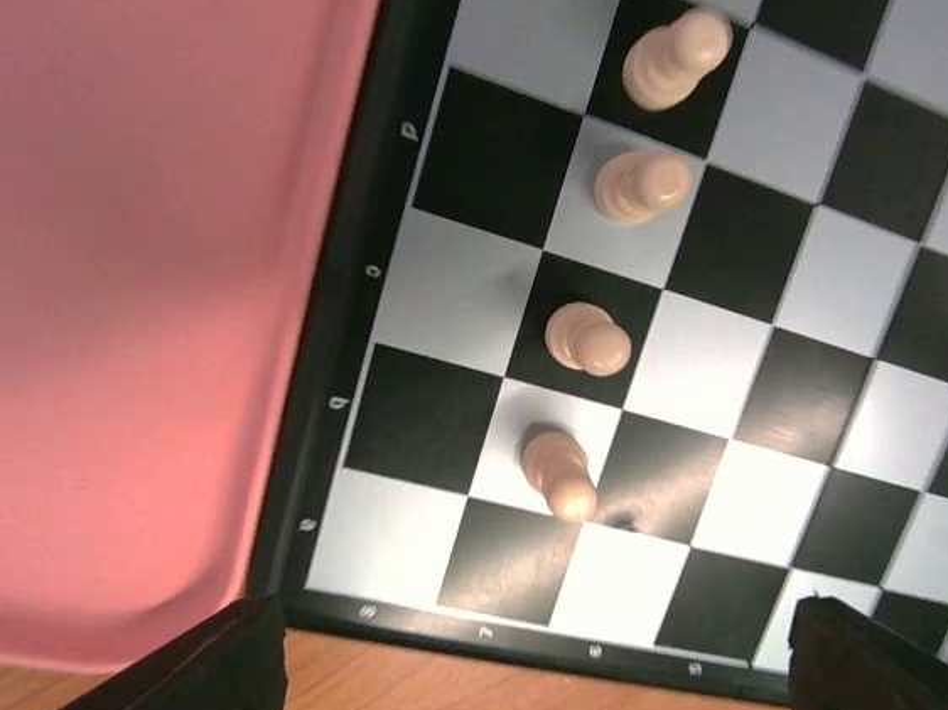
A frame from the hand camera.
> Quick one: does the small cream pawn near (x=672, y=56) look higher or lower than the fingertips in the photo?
Higher.
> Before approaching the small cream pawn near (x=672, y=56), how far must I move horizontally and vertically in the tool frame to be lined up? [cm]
Right: 2.6cm and up: 7.9cm.
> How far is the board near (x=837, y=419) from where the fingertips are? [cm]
12.1cm.
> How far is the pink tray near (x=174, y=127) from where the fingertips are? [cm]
13.6cm.
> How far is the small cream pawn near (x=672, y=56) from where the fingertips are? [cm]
11.1cm.
